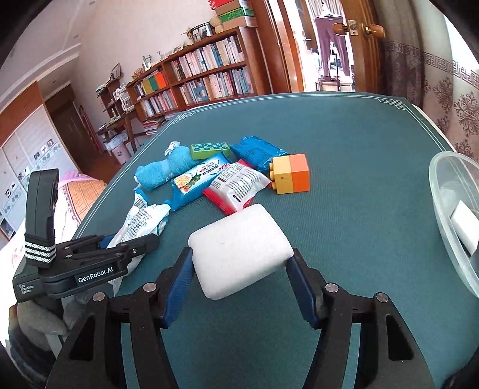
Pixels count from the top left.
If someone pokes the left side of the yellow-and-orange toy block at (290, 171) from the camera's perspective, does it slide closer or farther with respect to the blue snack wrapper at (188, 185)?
farther

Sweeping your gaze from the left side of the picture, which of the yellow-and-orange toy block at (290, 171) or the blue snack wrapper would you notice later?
the yellow-and-orange toy block

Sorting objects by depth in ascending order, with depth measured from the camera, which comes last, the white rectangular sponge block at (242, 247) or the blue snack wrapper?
the blue snack wrapper

